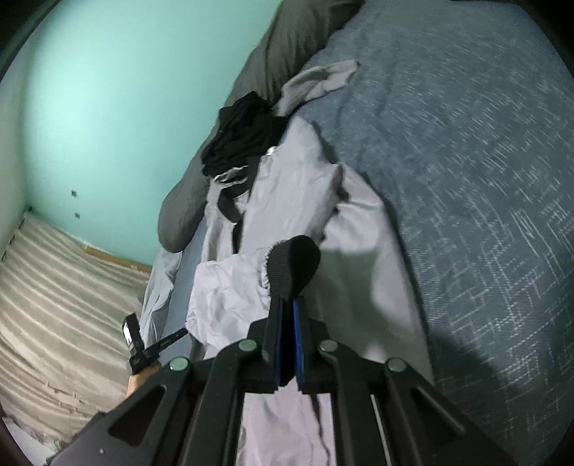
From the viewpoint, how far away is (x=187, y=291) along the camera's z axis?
0.786 m

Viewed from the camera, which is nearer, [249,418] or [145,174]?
[249,418]

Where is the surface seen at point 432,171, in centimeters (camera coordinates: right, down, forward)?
(10.3, -5.4, 12.6)

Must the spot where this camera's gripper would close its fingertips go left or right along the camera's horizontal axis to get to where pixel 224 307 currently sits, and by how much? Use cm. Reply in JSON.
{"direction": "left", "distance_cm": 8.1}

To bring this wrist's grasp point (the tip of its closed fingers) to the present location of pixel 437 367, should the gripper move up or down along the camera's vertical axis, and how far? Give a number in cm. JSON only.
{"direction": "down", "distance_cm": 2.7}

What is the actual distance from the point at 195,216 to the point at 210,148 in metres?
0.550

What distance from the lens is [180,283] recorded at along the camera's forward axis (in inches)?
38.71

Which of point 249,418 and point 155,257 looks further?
point 155,257

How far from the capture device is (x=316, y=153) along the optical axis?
9.57 inches

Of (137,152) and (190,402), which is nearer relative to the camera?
(190,402)

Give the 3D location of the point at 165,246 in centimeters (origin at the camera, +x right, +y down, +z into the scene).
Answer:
(-71.7, -0.9, 117.3)

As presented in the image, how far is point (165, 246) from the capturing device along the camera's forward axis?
1.175 m

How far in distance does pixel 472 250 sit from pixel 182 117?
4.031 ft

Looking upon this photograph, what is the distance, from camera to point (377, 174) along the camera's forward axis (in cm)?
18.0

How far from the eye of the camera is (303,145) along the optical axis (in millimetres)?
280

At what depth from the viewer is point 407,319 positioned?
0.106 meters

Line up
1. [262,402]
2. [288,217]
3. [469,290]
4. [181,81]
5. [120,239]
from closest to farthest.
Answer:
[469,290] → [262,402] → [288,217] → [181,81] → [120,239]

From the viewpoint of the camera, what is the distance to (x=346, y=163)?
227 mm

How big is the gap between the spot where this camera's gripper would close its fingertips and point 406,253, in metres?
0.085

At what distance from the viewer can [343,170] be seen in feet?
0.646

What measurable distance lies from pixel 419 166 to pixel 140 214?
1696mm

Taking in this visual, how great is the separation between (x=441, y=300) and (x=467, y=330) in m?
0.024

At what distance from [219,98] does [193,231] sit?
69.6 cm

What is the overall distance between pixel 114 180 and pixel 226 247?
4.323ft

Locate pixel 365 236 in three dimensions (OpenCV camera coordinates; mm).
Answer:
(58, -8, 157)

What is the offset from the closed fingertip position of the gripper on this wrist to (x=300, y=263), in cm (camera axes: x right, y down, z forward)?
(0.7, -2.7, 0.3)

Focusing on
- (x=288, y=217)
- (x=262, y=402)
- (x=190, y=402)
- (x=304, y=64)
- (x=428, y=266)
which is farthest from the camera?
(x=304, y=64)
